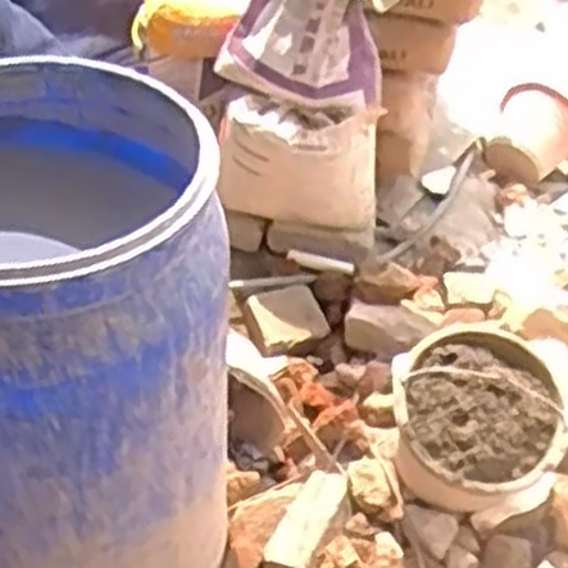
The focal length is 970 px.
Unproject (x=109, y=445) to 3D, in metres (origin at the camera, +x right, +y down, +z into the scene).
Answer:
(-0.196, 0.182, 1.067)

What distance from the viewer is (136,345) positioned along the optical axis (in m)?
1.01

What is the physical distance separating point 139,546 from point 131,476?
0.465ft

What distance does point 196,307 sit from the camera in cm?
105.7

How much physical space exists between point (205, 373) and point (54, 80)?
435 mm

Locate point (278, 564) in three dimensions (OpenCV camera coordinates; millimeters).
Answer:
(-8, 433, 1473)

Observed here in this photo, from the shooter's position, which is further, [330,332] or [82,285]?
[330,332]

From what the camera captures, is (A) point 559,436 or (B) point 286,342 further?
(B) point 286,342

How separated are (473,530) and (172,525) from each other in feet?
1.83

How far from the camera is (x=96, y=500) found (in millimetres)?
1112

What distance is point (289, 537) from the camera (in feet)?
4.89

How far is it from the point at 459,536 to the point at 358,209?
74.9 cm

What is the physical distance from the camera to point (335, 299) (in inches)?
80.26

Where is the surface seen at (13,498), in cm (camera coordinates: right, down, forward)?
(-31.3, 24.8, 108.1)

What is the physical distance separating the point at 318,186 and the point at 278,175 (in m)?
0.09

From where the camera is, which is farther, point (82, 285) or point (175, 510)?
point (175, 510)

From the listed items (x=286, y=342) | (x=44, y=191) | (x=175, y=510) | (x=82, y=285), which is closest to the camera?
(x=82, y=285)

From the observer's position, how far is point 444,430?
1.46 meters

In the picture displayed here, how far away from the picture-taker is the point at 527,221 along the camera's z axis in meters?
2.37

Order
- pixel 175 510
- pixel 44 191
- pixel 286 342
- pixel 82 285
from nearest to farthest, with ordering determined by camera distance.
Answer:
pixel 82 285, pixel 175 510, pixel 44 191, pixel 286 342

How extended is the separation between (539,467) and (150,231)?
762 millimetres

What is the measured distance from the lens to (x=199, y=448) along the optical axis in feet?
3.97

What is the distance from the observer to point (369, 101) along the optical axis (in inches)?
76.64
